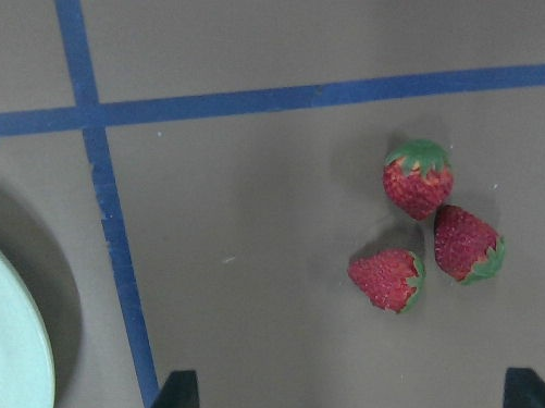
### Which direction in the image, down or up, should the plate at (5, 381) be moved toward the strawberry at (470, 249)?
up

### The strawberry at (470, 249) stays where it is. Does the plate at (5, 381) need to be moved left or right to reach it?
right

